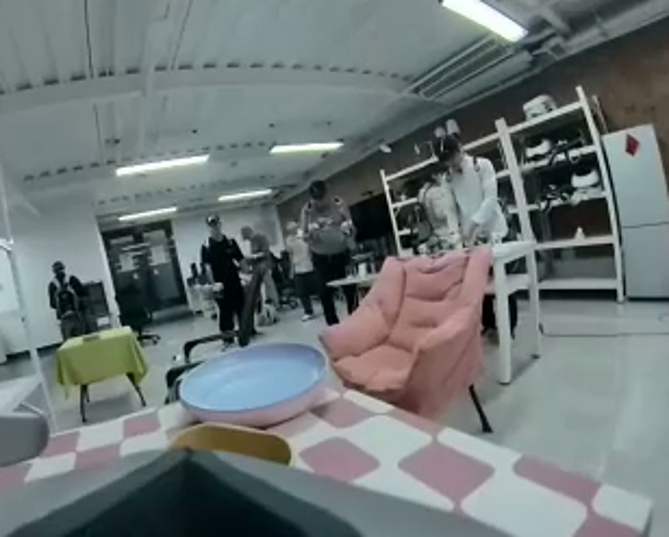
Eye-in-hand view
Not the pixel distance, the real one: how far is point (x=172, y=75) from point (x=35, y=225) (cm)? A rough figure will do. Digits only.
322
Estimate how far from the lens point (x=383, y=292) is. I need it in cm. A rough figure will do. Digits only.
192
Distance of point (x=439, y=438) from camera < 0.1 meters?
no
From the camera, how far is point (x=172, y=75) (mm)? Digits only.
2502
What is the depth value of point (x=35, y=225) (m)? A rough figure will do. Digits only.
3.42
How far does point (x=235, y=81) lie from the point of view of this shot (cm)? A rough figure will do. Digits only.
288
